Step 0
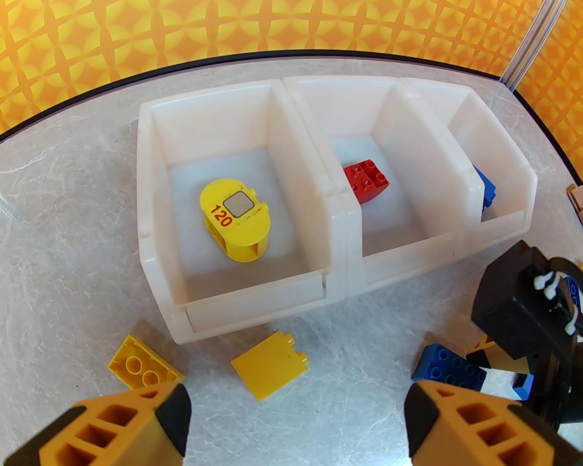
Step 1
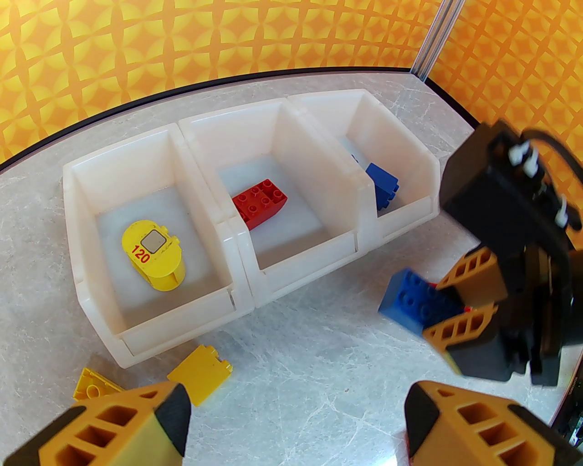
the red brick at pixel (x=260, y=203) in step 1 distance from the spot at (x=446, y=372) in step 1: 25.8cm
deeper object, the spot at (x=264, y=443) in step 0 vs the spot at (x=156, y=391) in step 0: the spot at (x=264, y=443) in step 0
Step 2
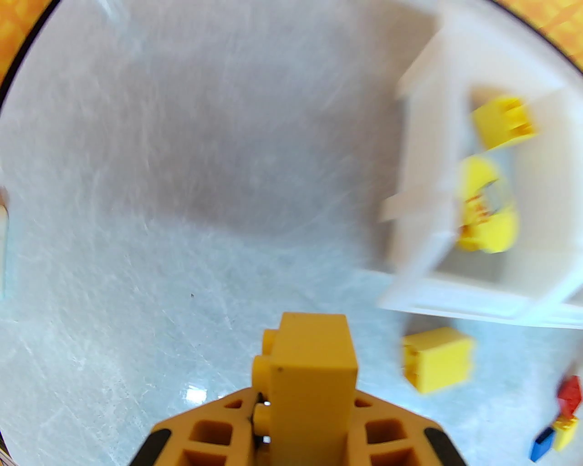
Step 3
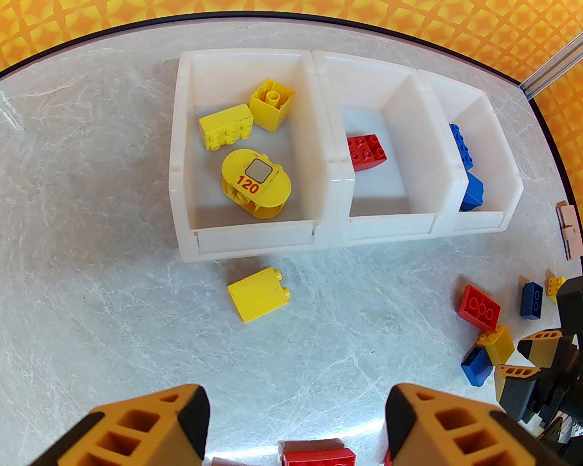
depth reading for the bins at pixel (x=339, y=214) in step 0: 17.9cm
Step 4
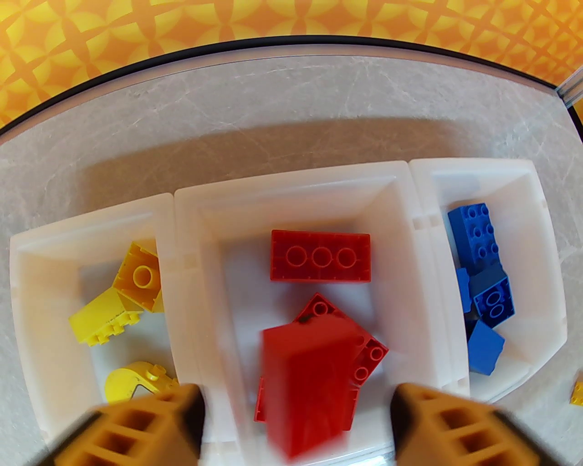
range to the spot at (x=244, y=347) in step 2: 18.6cm
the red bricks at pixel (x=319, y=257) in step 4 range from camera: 19.1cm
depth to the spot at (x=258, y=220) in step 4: 17.2cm
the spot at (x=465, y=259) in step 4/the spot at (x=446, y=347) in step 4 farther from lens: the spot at (x=465, y=259) in step 4
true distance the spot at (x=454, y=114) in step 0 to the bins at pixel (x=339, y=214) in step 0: 26.8cm
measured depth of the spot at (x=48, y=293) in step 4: 14.9cm
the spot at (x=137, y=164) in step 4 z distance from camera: 22.1cm
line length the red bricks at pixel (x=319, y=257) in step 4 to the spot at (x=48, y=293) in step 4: 18.4cm
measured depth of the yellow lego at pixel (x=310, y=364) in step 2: 5.9cm
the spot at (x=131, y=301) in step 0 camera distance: 21.8cm
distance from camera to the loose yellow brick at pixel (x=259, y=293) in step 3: 23.3cm
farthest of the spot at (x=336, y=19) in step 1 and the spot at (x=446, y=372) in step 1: the spot at (x=336, y=19) in step 1
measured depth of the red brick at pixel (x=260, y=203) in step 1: 29.6cm
